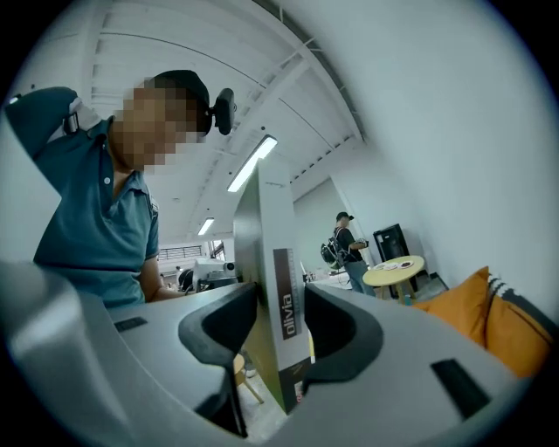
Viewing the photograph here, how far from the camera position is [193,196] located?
8.353ft

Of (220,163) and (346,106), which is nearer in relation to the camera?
(346,106)

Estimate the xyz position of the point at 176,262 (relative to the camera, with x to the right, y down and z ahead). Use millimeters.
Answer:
(-3982, 1530, 4200)

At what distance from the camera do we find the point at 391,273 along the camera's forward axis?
913mm

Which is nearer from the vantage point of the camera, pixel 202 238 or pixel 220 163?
pixel 220 163

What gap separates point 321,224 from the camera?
318.6cm

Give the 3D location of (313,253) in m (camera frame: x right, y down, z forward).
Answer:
(0.855, 0.822, 3.384)

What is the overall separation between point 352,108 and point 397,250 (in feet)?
7.37

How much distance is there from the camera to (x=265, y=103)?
1.17m

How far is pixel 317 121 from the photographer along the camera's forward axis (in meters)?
1.80

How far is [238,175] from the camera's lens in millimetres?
1904

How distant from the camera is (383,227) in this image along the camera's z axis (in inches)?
83.38

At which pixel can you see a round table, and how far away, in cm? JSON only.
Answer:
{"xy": [395, 270], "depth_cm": 93.5}

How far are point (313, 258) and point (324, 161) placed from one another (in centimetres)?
244.8

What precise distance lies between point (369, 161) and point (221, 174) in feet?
9.12

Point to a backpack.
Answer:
[329,253]

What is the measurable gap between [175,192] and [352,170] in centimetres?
363.3

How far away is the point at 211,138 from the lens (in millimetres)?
1532

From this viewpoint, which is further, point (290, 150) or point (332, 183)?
point (332, 183)
